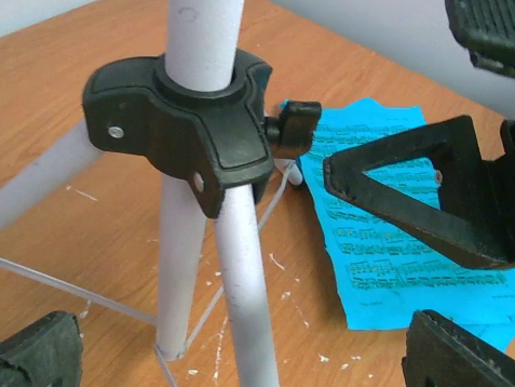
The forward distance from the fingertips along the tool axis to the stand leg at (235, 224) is 0.03 m.
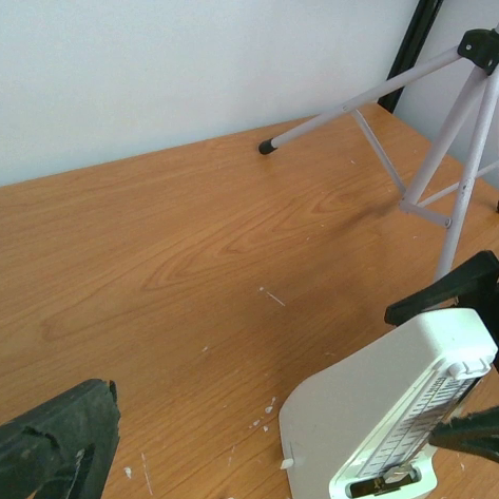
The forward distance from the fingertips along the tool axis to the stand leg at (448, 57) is 0.39 m.
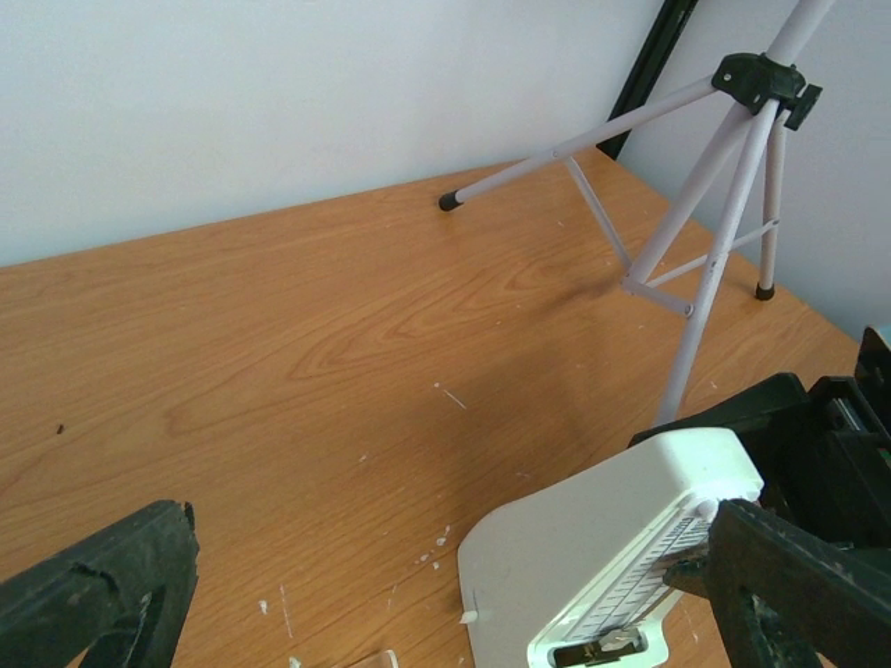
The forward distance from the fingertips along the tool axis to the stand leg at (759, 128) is 0.33 m.
